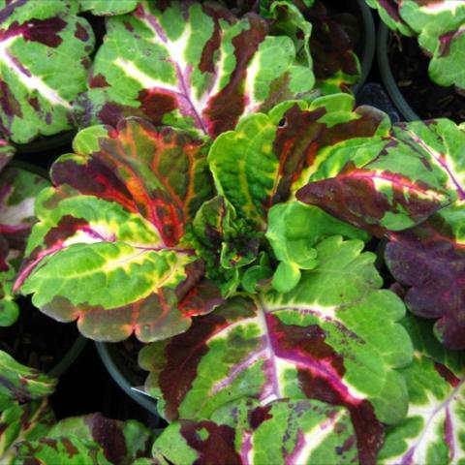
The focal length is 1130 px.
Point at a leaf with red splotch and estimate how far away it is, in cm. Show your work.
Pixel: (122, 234)
Endpoints: (101, 339), (143, 122)
Apparent size = √((143 - 101)² + (339 - 122)²) = 221 px
Real size ≈ 9.5 cm
Distance = focal length × real size / apparent size = 1130 × 9.5 / 221 = 48.6 cm
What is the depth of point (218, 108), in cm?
50.8
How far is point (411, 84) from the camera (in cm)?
61.4
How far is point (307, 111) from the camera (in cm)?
47.6
